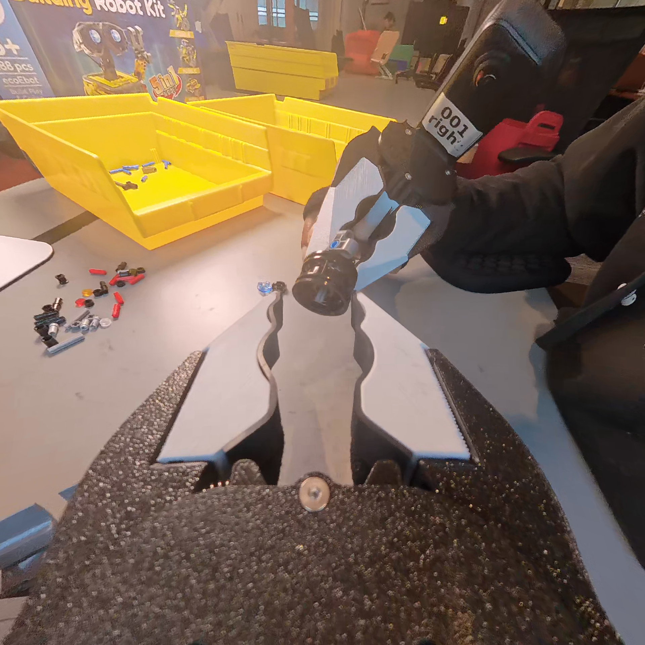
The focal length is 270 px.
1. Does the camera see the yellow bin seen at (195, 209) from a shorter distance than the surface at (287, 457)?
no
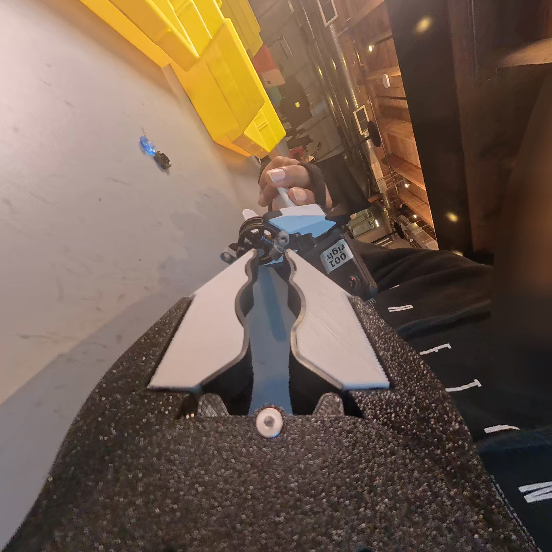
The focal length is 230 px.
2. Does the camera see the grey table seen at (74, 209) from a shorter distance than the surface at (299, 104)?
yes
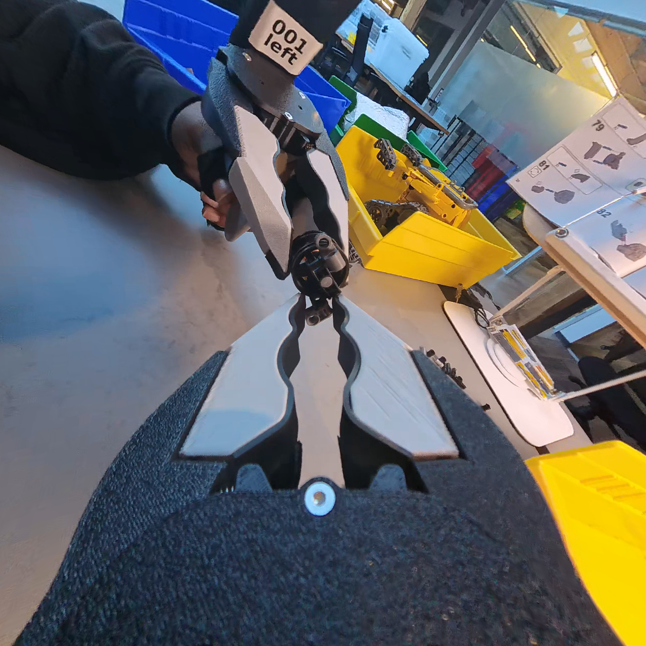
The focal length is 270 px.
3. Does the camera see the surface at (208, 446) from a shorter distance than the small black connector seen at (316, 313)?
yes
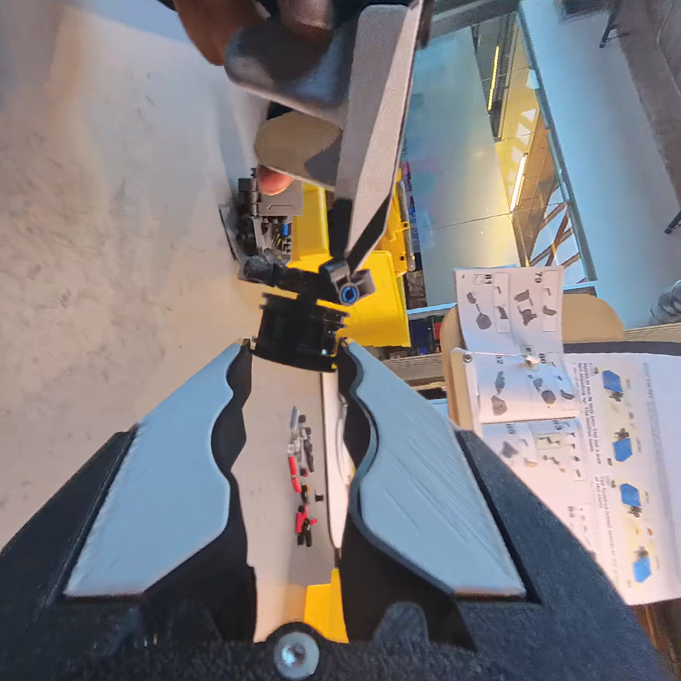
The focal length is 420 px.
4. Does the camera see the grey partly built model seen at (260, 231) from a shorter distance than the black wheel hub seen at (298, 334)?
no
